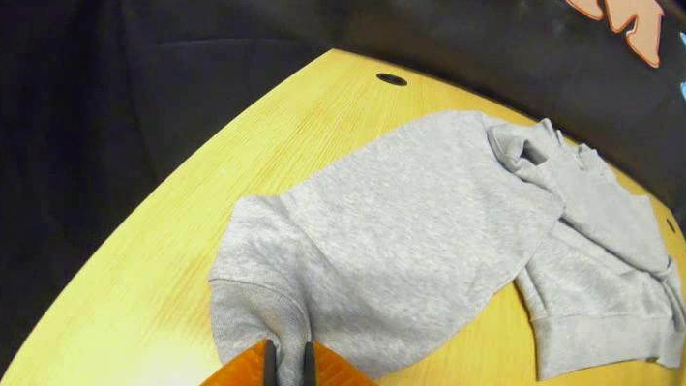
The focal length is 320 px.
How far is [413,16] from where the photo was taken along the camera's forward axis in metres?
0.482

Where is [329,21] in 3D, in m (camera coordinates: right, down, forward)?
(-0.012, -0.379, 0.518)

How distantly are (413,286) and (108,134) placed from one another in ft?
1.895

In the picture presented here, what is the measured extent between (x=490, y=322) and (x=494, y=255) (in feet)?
0.189

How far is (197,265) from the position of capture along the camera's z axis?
6.19 inches

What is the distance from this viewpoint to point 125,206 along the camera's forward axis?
546 millimetres

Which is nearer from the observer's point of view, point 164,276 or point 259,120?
point 164,276

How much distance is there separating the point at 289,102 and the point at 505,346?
1.110ft

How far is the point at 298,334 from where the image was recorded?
0.127 metres

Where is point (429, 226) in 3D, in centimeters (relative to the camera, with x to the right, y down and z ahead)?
(6.3, 2.7, 21.7)

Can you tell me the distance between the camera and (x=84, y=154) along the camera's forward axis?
39.5cm

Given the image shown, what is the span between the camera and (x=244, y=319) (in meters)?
0.131

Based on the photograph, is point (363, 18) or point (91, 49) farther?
point (363, 18)

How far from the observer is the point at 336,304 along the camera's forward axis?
150 mm

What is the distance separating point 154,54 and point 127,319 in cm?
54.2

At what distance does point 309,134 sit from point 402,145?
0.299ft

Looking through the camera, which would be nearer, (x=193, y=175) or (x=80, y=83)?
(x=193, y=175)

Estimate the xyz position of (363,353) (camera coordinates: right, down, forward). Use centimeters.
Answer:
(1.3, 9.1, 13.6)

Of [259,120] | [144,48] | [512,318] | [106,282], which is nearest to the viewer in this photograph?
[106,282]

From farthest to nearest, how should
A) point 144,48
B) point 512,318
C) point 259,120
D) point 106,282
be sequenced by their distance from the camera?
point 144,48 > point 259,120 > point 512,318 > point 106,282

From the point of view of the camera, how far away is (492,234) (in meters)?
0.225

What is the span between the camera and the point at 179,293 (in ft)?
0.461

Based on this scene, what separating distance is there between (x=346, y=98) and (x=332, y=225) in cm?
25.0
